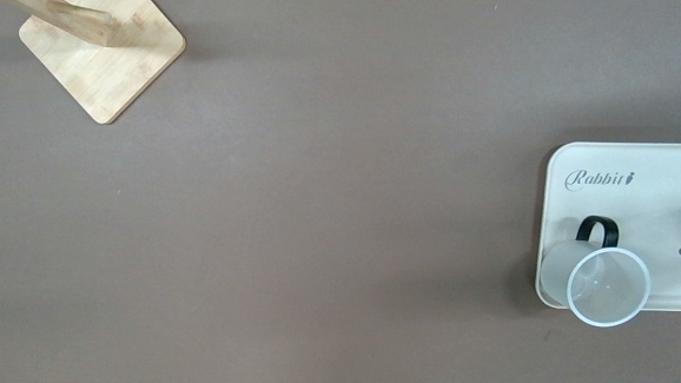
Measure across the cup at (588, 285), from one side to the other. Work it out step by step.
Actual size ≈ 9.3 cm
Edge pixels: (566, 306), (627, 251)
Apparent size = √((627 − 566)² + (306 − 251)²) = 82 px
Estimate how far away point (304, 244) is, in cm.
62.7
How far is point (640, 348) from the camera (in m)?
0.630
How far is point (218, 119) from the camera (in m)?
0.605
